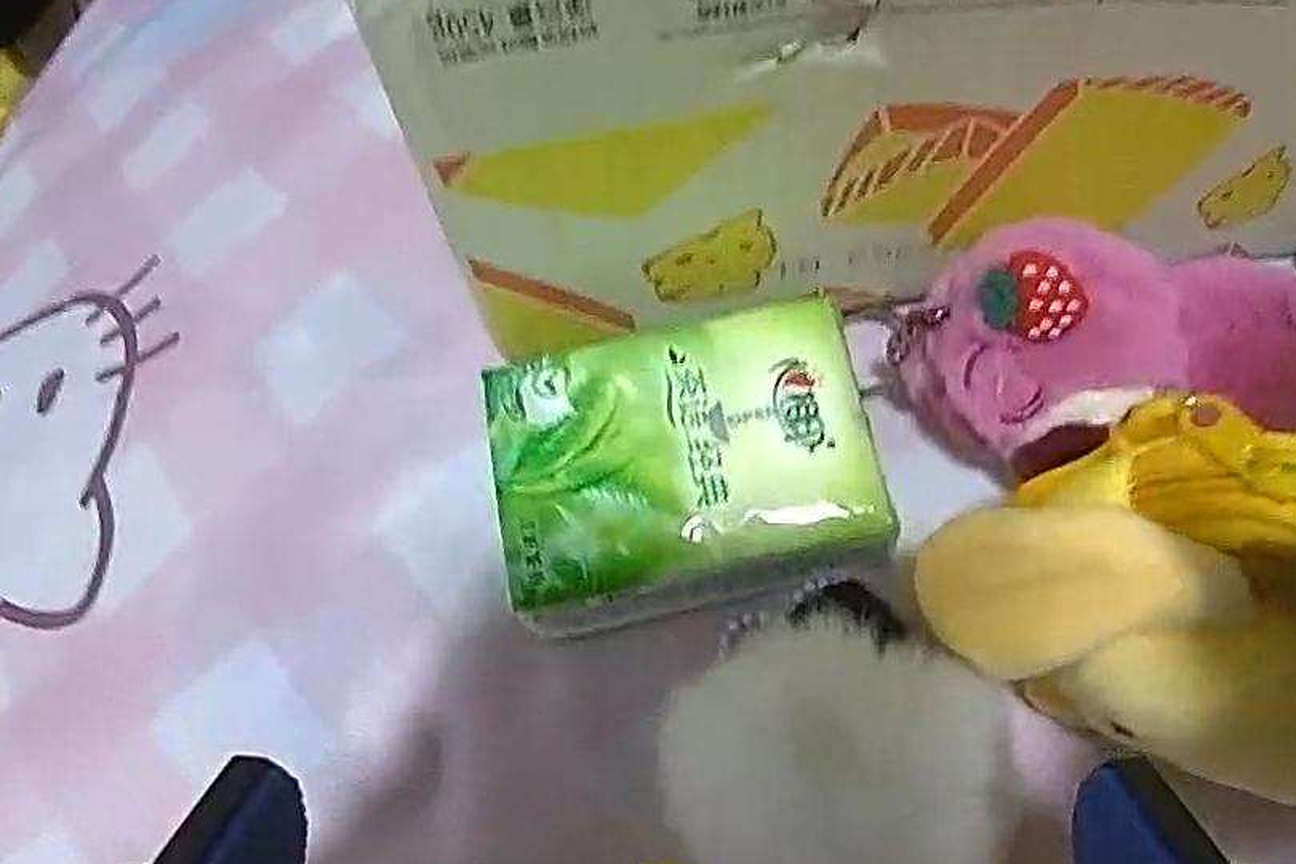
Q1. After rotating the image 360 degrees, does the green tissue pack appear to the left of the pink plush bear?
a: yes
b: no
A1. a

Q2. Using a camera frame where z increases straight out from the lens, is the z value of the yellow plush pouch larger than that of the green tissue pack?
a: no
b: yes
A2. a

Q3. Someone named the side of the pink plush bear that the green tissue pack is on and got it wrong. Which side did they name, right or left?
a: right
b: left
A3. a

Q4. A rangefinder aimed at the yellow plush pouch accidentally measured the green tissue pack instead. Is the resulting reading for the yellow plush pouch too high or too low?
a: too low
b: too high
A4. b

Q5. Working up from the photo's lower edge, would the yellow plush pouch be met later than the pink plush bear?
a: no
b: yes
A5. a

